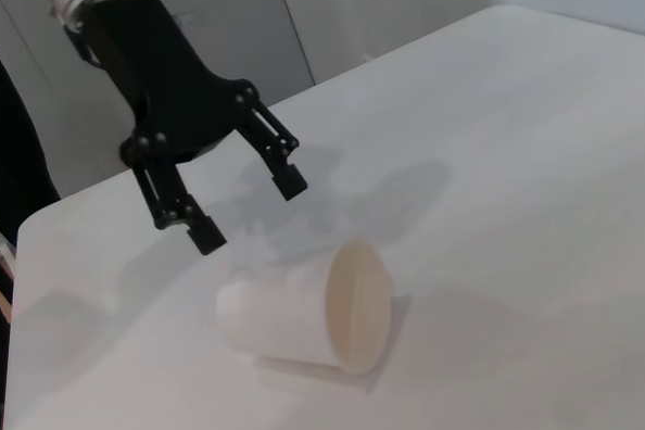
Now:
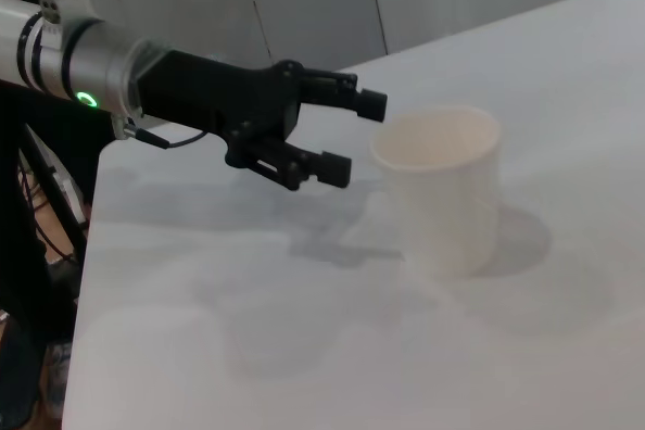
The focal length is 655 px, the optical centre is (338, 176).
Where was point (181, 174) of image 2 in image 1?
[102, 240]
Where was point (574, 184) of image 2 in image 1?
[472, 204]
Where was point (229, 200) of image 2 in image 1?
[151, 262]
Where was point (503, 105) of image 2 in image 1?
[405, 133]
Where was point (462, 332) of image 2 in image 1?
[377, 366]
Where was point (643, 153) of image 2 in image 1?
[531, 166]
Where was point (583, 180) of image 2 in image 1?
[480, 200]
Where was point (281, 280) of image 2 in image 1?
[206, 338]
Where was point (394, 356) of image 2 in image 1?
[316, 400]
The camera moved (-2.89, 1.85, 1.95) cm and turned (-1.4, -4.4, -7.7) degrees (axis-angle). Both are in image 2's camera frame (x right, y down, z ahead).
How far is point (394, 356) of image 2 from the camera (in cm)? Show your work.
Match in image 1: (316, 400)
Lens distortion: small
Without the rotation = (316, 400) rotated by (1.4, 4.4, 7.7) degrees = (338, 380)
Parallax in x = 338 − 394 = -56 px
Pixels from centre = 338 − 338 = 0 px
Depth = (focal length × move right − pixels from centre × move ahead) ÷ parallax = (655 × (-2.89) − 0 × 1.95) ÷ (-56) = (-1892.95 − 0) ÷ (-56) = -1892.95 ÷ (-56) = 33.8 cm
